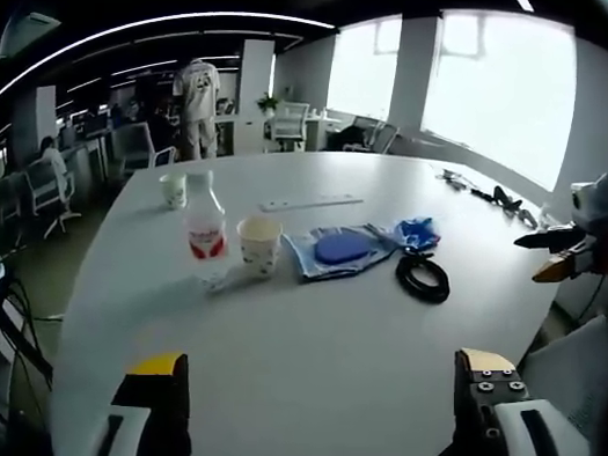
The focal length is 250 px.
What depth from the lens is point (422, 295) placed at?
0.367 m

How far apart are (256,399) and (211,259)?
0.623ft

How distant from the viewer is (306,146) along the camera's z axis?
3.583 meters

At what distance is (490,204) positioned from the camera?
913 millimetres

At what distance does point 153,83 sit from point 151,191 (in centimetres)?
283.5

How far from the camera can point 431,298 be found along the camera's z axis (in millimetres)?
361

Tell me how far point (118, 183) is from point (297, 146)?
106.69 inches

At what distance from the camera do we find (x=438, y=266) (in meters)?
0.424

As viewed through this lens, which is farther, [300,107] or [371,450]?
[300,107]

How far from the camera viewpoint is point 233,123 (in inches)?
113.83

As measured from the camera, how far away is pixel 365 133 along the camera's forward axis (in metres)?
2.644

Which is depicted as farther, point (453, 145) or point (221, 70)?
point (221, 70)

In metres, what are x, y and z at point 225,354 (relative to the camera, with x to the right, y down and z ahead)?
(-0.097, 0.150, 0.255)

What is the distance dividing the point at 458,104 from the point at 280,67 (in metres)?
5.375

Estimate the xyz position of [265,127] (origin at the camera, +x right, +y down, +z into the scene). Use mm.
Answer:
(-527, -1382, 3145)

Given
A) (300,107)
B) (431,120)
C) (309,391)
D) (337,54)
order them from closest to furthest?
(309,391) < (431,120) < (300,107) < (337,54)

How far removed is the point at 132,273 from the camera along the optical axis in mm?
354
